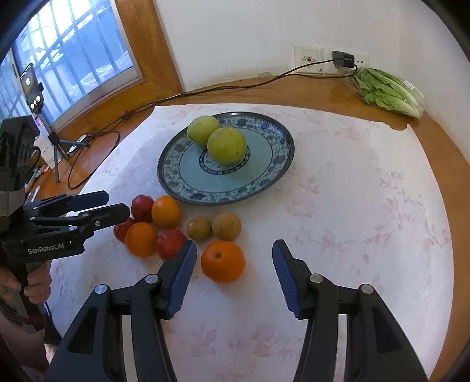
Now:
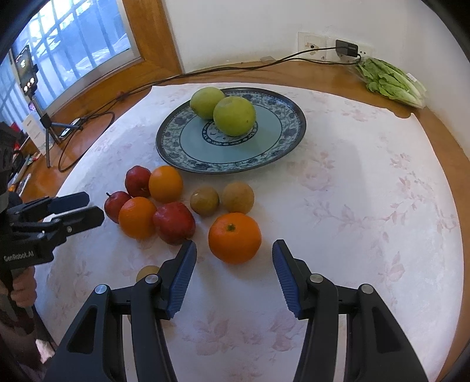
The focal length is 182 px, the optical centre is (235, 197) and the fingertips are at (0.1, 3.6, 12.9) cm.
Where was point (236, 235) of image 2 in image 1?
[223, 261]
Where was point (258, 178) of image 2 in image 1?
[246, 207]
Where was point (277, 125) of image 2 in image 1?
[268, 152]
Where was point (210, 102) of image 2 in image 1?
[205, 132]
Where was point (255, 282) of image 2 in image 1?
[240, 299]
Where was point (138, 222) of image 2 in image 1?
[143, 244]
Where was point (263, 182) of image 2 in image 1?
[251, 210]
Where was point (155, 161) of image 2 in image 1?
[157, 187]
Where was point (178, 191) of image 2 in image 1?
[176, 220]
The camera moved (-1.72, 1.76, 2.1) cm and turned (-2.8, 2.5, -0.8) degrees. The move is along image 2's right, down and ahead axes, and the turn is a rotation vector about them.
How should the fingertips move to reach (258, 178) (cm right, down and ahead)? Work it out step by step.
Same point in image 1: (246, 207)
Lens distortion: small
With the camera's turn undone = (246, 207) rotated by (2.8, -2.5, 0.8) degrees = (238, 198)
Disparity in x = 238 - 258 = -20 px
Pixels from centre = 238 - 235 = 3 px
Depth = (focal length * move right - pixels from centre * move ahead) / disparity = (182 * (-1.72) - 3 * 2.1) / (-20) = (-313.04 - 6.3) / (-20) = -319.34 / (-20) = 16.0 cm
Right of the camera = (x - centre x) * depth / focal length = (258 - 235) * 16.0 / 182 = 2.0 cm
Down from the camera = (y - centre y) * depth / focal length = (178 - 197) * 16.0 / 182 = -1.7 cm
From the fingertips = (right, down, depth) - fingertips = (2.0, -1.7, 16.0) - (0.1, 3.6, 12.9) = (1.9, -5.3, 3.1) cm
Between the fingers? no
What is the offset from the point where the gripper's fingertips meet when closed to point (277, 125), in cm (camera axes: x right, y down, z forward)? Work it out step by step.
Same point in image 1: (268, 152)
Lens distortion: too large to triangulate
Estimated depth ≈ 19.9 cm
Right of the camera ≈ 4.9 cm
Down from the camera ≈ -8.5 cm
From the fingertips = (right, down, depth) - fingertips = (4.9, -8.5, 19.9) - (0.1, 3.6, 12.9) = (4.8, -12.1, 7.0) cm
Between the fingers? no
